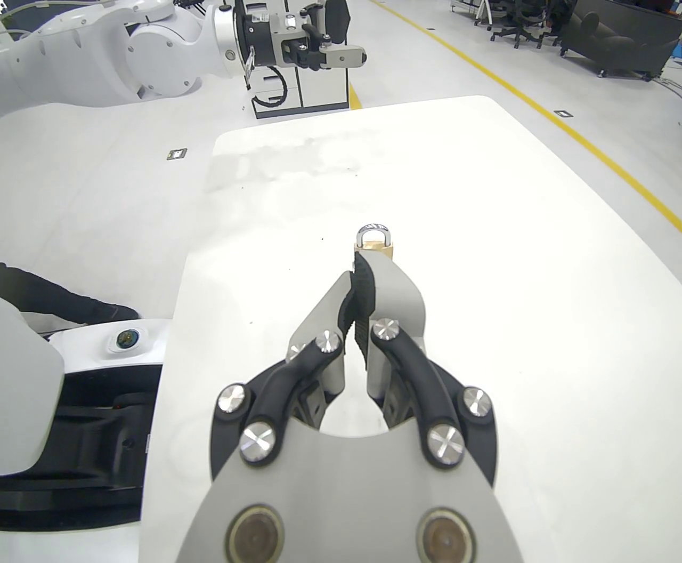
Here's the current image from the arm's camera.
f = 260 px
- Which of the spot at (555, 416) and the spot at (515, 60) is the camera farther from?
- The spot at (515, 60).
- Based on this photo, what's the distance between the spot at (542, 182) and the spot at (164, 79) in cm?
- 53.8cm.
- How far does the spot at (230, 31) sit from the spot at (277, 126) in cm?
- 25.9cm.
- Could you estimate how far the spot at (277, 126) is from the camera in cm?
- 53.1cm.
- Estimate the distance that separates the spot at (515, 60) and the spot at (555, 416). Use cm.
- 371.6cm.
- Depth to the spot at (164, 79), please. Use cm.
- 28.8cm.
- please estimate depth for the spot at (373, 87)
Use cm.
- 223.9cm.
- At what distance from the camera does the spot at (542, 182) appear in cm?
- 37.5cm.
